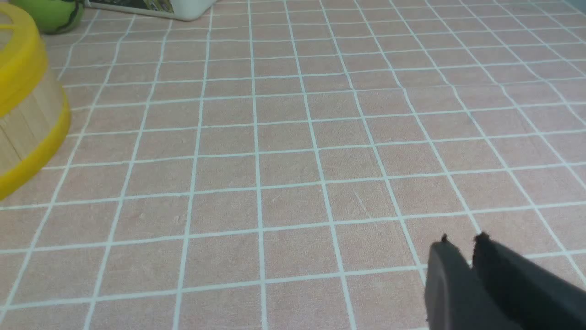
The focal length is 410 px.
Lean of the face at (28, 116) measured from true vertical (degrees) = 2
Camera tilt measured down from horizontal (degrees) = 42
